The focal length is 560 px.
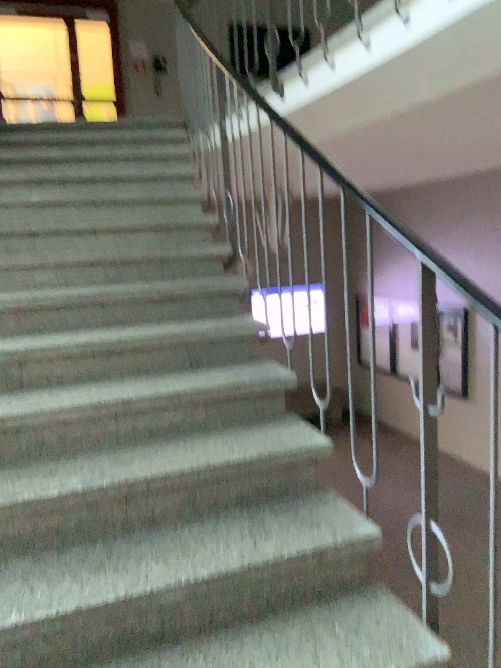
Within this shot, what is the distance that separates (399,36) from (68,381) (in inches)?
80.3

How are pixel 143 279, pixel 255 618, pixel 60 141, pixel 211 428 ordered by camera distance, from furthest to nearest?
pixel 60 141 → pixel 143 279 → pixel 211 428 → pixel 255 618

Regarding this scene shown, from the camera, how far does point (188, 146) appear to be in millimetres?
4090

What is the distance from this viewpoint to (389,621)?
1438mm

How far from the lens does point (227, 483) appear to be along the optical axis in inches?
66.9

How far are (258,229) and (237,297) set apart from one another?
1.28 feet

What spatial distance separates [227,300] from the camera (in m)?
2.69

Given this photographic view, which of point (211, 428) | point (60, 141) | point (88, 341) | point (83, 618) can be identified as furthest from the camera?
point (60, 141)

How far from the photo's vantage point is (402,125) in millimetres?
3162

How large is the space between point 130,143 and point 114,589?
344cm

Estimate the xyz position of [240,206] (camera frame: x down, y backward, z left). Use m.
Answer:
(-0.57, -2.65, 0.04)

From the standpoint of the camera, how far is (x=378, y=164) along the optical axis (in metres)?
4.32

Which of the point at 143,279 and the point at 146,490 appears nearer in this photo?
the point at 146,490

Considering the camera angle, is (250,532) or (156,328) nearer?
(250,532)

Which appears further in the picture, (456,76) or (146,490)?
(456,76)

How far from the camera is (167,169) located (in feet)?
12.3

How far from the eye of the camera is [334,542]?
59.9 inches

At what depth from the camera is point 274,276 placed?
92.8 inches

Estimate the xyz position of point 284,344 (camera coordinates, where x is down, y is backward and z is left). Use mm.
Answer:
(71, -2223, -140)

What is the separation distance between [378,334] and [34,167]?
10.1ft

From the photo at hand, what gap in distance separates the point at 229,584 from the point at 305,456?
504 mm

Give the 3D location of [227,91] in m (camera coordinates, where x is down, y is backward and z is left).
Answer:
(-1.21, -2.86, 0.11)

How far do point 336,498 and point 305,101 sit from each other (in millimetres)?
2301
